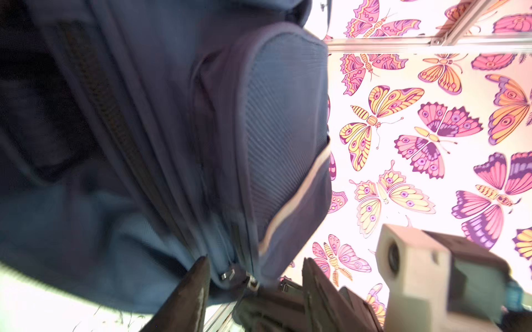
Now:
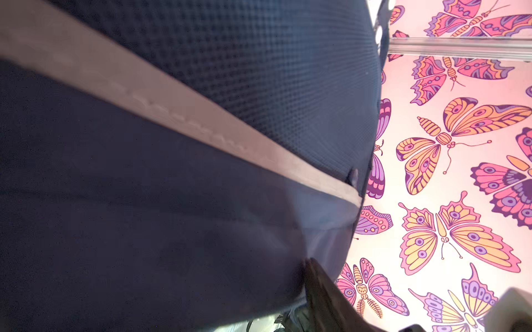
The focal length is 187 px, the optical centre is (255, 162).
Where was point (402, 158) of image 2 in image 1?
[345, 141]
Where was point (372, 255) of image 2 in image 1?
[336, 230]
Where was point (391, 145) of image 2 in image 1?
[335, 132]
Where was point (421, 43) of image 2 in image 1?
[342, 43]
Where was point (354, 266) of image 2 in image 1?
[324, 243]
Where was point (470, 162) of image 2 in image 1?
[392, 136]
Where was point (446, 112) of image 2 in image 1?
[370, 99]
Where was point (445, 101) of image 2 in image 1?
[368, 90]
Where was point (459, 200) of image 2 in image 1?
[390, 168]
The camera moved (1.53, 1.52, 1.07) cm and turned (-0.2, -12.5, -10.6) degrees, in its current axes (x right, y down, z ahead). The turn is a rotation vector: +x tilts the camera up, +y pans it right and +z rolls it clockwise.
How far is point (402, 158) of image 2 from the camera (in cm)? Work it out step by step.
In image 1: (345, 141)
Lens distortion: small
Corrected for the turn = (345, 141) rotated by (0.2, 12.5, 10.6) degrees = (405, 161)
Shift in x = 405 - 402 = 3 px, too small to triangulate
Depth ≈ 61.3 cm
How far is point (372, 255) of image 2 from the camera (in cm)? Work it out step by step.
In image 1: (336, 230)
Lens distortion: small
Corrected for the turn = (336, 230) rotated by (0.2, 12.5, 10.6) degrees = (373, 257)
Shift in y = 257 - 255 = 2 px, too small to triangulate
Depth ≈ 61.8 cm
